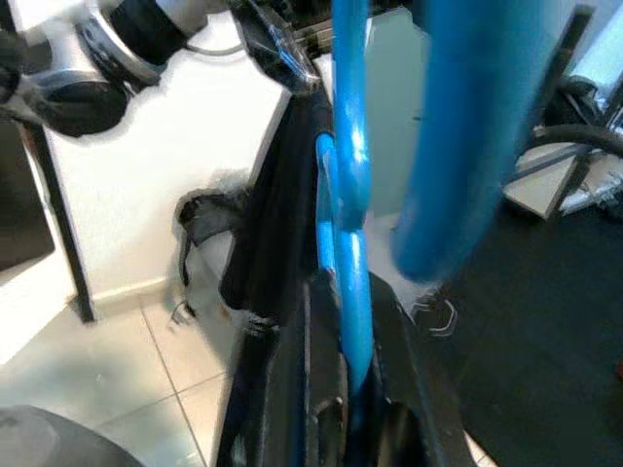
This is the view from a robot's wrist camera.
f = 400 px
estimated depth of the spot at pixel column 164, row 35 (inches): 11.1
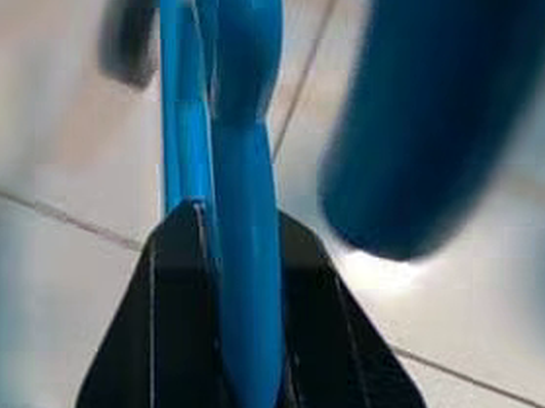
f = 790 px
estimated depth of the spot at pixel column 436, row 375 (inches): 25.9
